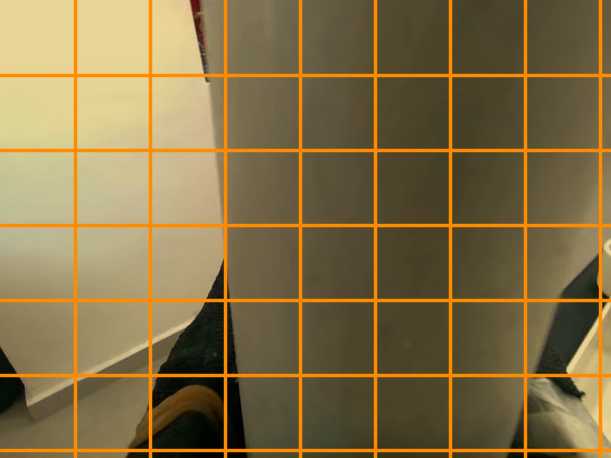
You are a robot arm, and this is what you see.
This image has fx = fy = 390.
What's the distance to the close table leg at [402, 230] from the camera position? around 4.6 cm
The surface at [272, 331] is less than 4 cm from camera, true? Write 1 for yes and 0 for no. 0
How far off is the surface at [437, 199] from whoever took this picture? around 4.4 cm
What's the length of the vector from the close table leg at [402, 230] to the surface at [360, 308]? around 1.2 cm
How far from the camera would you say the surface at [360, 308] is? around 4.9 cm
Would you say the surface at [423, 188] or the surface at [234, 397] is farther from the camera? the surface at [234, 397]
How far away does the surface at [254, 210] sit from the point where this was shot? around 5.3 cm
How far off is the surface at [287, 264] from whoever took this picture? around 5.2 cm
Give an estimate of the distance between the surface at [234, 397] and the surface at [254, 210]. around 3.3 cm
